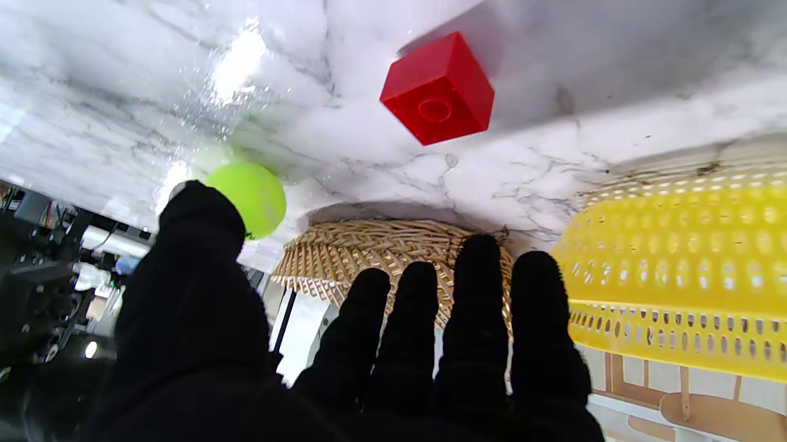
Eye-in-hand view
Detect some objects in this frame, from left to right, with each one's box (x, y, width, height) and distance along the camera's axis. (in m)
1. green ball: [205, 161, 82, 78]; 0.253 m
2. brown wicker basket: [271, 220, 242, 115]; 0.300 m
3. red toy block: [380, 33, 114, 112]; 0.125 m
4. yellow plastic basket: [553, 163, 234, 219]; 0.133 m

